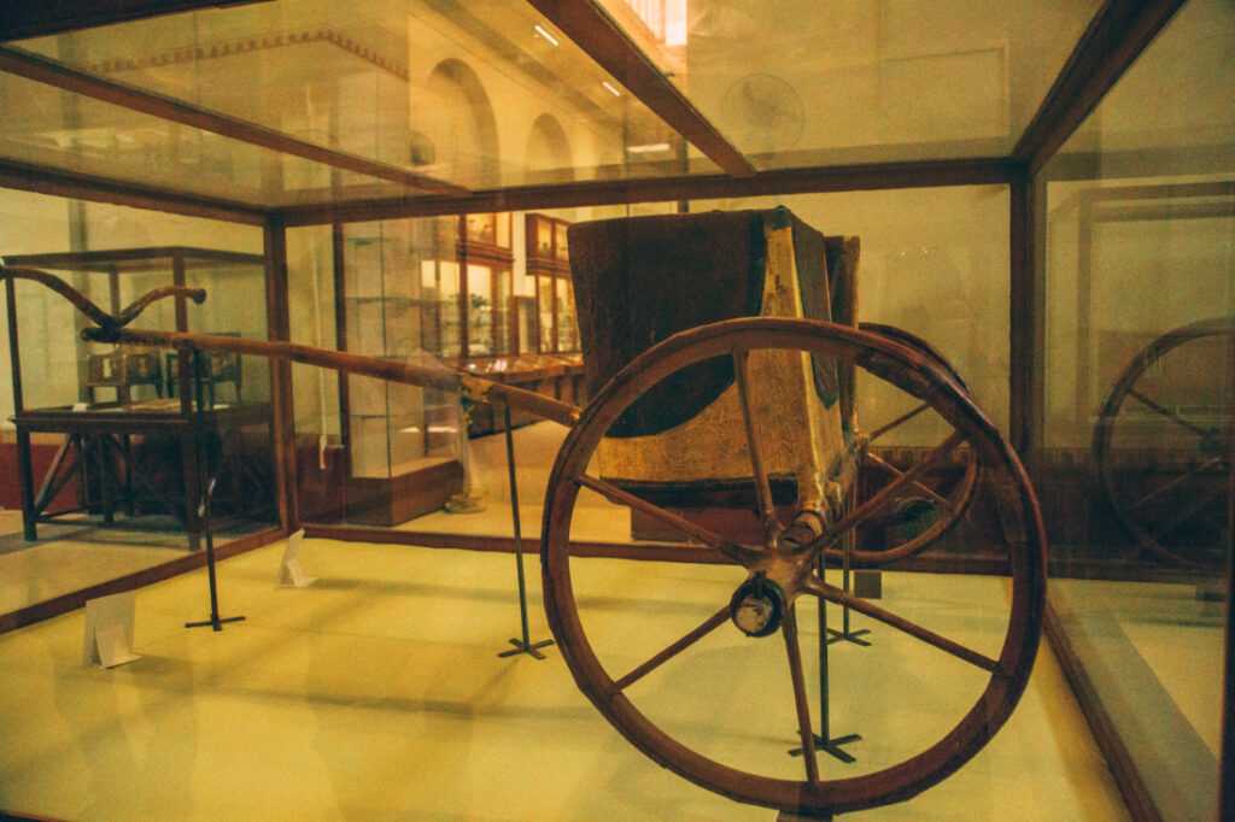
Before the grasp: does the brown wooden post at pixel (x=281, y=371) fit within a 0.2 m grip aperture? Yes or no?
Answer: yes
Give the true size of the metal display stand at pixel (x=204, y=504) along its longest axis.
Answer: 1.14 m
Quick question, how long is the brown wooden post at pixel (x=281, y=371)?
Answer: 1.26 m
Straight-line distance, the metal display stand at pixel (x=204, y=504) to the brown wooden post at pixel (x=281, y=371)?
Answer: 0.67 m
